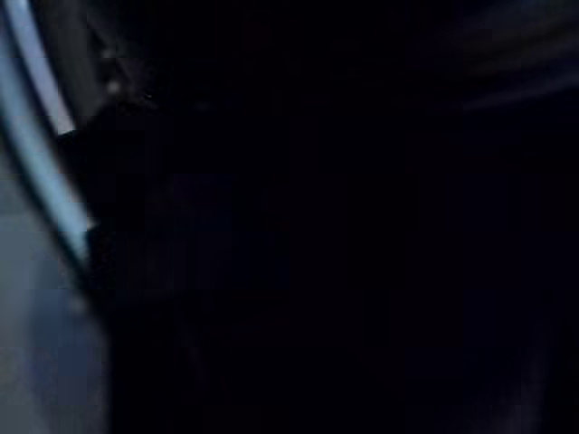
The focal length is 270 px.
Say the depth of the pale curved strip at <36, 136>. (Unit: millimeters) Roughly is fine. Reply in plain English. In camera coordinates, the pale curved strip at <36, 136> has a depth of 57 millimeters.
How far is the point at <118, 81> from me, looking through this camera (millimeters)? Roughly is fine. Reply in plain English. In this image, the depth of the point at <118, 81> is roughly 79 millimeters.
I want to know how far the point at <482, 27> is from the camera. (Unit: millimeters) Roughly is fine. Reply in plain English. Looking through the camera, the point at <482, 27> is about 132 millimeters away.
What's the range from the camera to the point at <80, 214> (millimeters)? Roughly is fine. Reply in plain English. From the lens, the point at <80, 214> is about 65 millimeters away.
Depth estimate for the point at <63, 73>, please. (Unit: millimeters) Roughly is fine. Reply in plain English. Seen from the camera, the point at <63, 73> lies at a depth of 70 millimeters.
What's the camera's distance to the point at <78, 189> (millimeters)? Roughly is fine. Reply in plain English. The camera is separated from the point at <78, 189> by 69 millimeters.
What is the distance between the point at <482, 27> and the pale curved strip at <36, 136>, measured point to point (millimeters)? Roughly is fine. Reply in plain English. Measured point to point, the point at <482, 27> and the pale curved strip at <36, 136> are 180 millimeters apart.
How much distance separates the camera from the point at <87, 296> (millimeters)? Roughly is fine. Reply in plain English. In camera coordinates, the point at <87, 296> has a depth of 63 millimeters.
